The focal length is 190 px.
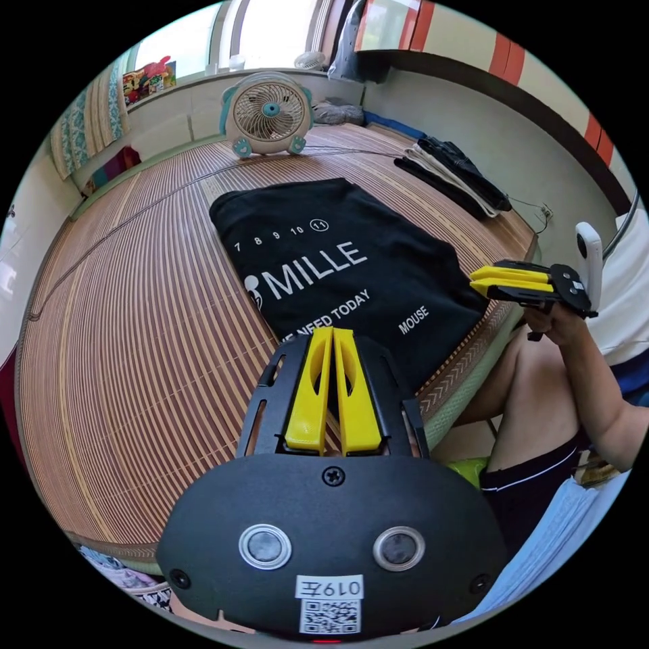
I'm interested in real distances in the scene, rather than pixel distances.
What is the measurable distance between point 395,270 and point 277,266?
7.77 inches

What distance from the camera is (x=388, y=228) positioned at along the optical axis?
34.3cm

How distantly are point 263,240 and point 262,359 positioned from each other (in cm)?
19.0

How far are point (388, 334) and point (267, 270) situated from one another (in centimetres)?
19.8

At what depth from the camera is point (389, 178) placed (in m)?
0.530

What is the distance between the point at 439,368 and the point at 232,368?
0.306 meters

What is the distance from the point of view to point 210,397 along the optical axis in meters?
0.202

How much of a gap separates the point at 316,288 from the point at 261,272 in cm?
8.5

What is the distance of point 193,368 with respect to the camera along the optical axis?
212 mm

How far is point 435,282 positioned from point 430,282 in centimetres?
1.0

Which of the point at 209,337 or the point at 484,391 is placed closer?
the point at 209,337

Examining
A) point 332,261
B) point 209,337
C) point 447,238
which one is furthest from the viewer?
point 447,238

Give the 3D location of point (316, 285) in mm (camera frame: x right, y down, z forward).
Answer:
(-19, -64, 272)

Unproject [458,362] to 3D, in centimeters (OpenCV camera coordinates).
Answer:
(22.1, 5.7, 27.8)

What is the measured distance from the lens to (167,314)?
0.776 ft

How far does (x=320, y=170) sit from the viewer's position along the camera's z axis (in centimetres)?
49.8

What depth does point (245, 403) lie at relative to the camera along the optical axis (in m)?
0.206

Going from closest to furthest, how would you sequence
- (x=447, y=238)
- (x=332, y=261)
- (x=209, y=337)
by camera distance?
(x=209, y=337)
(x=332, y=261)
(x=447, y=238)

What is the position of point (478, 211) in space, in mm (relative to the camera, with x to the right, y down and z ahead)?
(562, -441, 497)

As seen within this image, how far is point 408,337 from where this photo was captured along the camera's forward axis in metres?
0.259

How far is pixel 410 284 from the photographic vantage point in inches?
11.72

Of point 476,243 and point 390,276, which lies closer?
point 390,276

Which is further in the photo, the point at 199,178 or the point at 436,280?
the point at 199,178
